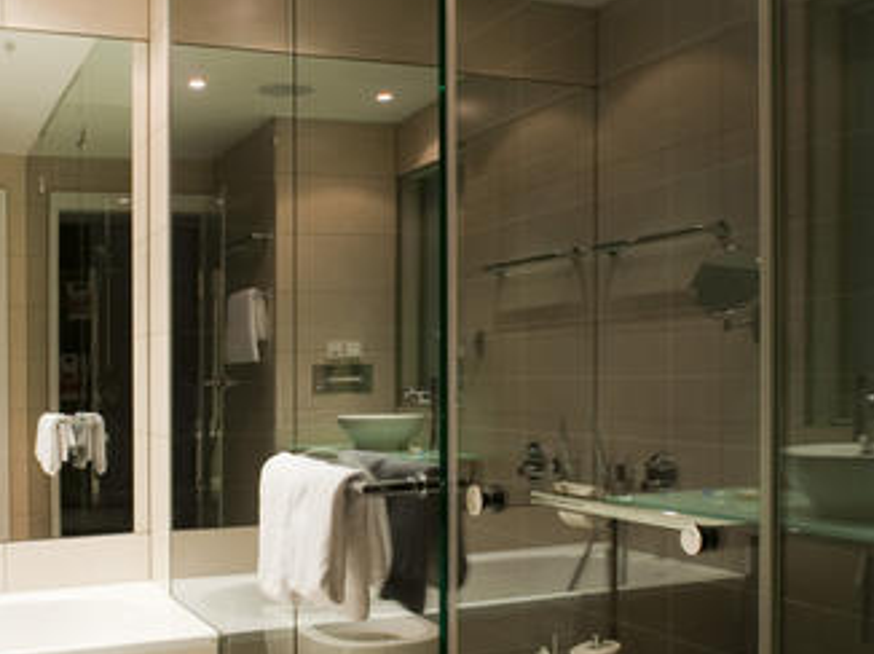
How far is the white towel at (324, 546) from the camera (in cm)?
223.4
